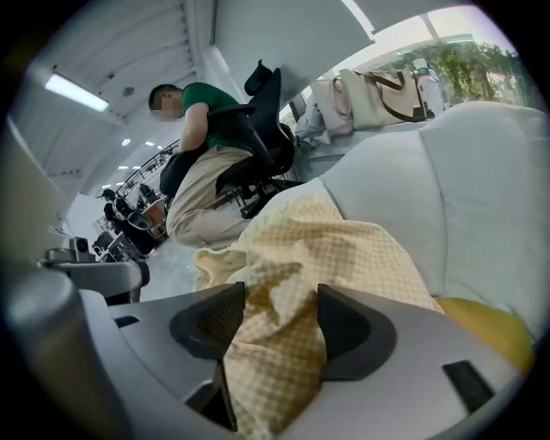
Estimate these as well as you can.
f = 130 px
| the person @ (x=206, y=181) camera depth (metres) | 0.501 |
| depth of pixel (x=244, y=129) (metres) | 0.517 |
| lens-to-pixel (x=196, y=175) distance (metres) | 0.485 |
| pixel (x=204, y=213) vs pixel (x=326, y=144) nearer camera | pixel (x=204, y=213) |
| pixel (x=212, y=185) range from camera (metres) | 0.527 |
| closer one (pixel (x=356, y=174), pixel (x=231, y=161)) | pixel (x=356, y=174) |
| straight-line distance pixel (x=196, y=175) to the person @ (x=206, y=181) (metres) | 0.054 |
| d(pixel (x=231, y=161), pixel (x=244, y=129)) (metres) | 0.166 |
